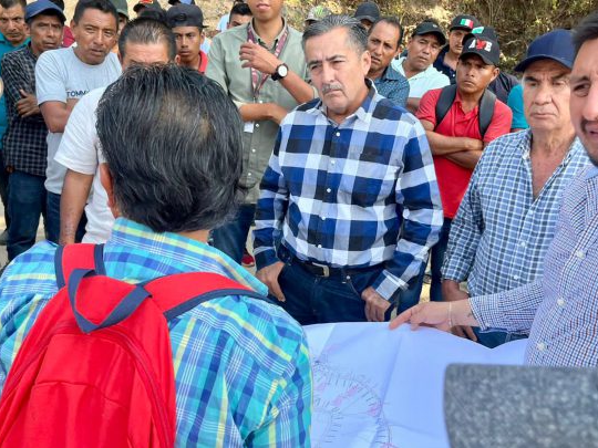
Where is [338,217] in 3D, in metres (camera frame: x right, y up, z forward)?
(0.18, 0.03, 2.93)

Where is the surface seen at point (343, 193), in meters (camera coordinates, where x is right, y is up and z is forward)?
(0.20, 0.14, 2.92)

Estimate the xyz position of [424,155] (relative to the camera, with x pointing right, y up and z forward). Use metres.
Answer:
(0.56, 0.31, 2.88)

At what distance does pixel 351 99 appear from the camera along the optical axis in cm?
293

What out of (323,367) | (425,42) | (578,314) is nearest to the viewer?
(578,314)

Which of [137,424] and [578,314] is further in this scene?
[578,314]

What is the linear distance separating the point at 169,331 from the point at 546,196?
183 centimetres

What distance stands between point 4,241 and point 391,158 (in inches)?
173

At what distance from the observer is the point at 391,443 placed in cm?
211

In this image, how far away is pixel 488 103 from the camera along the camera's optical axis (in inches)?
169

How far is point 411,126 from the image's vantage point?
2.89m

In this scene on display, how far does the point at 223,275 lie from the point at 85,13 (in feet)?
11.2

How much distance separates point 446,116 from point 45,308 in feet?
11.8

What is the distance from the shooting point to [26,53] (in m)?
4.64

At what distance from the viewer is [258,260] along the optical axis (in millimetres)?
3233

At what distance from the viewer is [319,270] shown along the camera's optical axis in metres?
3.03

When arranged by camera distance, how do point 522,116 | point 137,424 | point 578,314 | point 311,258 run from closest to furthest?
1. point 137,424
2. point 578,314
3. point 311,258
4. point 522,116

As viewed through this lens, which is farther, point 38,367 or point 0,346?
point 0,346

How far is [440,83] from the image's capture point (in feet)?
17.6

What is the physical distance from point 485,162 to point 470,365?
239 cm

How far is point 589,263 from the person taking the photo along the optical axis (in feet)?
5.52

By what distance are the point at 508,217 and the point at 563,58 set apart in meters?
0.64

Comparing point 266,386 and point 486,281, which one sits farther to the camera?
point 486,281
